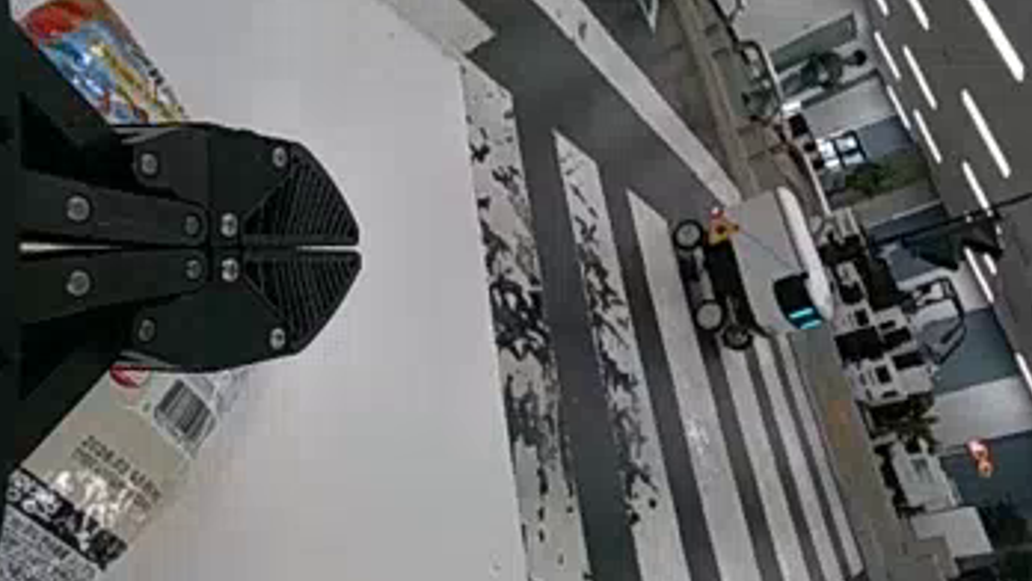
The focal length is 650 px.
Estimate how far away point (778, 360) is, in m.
5.277
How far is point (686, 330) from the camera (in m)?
3.436
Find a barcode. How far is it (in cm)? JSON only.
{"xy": [185, 413], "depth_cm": 23.8}
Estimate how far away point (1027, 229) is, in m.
7.493
